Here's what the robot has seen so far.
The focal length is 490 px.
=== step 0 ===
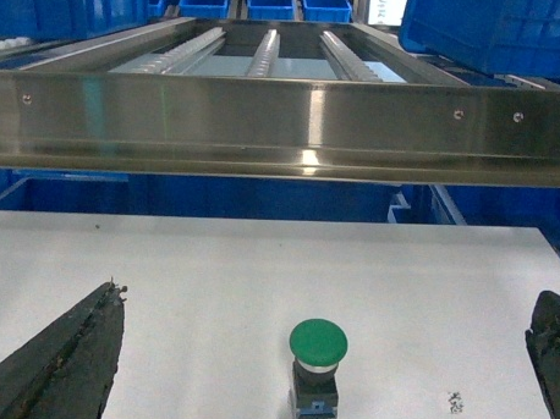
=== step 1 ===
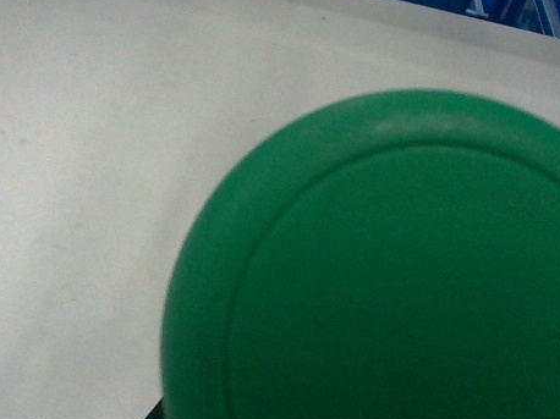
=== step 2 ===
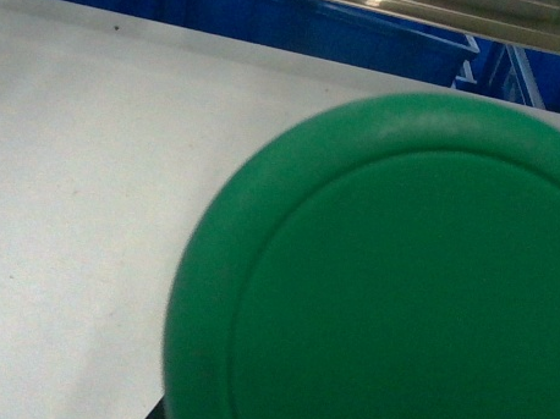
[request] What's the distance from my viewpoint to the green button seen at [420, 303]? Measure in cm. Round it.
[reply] 7 cm.
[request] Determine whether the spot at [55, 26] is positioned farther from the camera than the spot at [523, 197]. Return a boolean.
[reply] True
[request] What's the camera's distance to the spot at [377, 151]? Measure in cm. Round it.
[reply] 6 cm.
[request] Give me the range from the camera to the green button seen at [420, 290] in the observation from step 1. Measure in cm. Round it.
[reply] 6 cm.
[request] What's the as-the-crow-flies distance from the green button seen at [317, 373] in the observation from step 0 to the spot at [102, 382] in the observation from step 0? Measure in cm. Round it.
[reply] 24 cm.
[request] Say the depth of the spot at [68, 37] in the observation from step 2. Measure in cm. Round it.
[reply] 44 cm.
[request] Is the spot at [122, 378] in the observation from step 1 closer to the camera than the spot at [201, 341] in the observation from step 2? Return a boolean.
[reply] False
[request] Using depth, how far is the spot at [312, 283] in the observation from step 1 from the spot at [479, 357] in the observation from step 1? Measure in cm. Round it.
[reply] 2 cm.
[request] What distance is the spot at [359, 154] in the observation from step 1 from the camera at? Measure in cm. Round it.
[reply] 6 cm.
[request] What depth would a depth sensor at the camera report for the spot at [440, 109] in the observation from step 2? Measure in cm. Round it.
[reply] 7 cm.
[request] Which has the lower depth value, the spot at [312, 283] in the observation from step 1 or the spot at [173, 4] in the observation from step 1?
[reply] The spot at [312, 283] in the observation from step 1.
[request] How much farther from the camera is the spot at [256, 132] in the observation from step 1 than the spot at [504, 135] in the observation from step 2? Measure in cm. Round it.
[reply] 24 cm.
